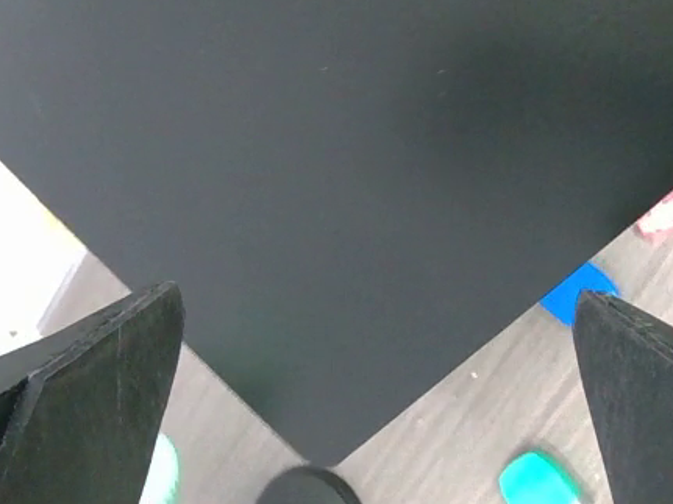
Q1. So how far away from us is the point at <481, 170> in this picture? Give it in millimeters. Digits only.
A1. 163

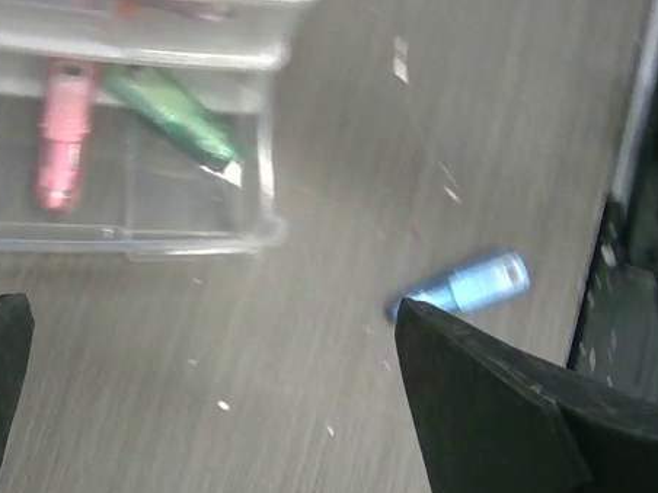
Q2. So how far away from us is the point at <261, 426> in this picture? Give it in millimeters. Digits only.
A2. 351

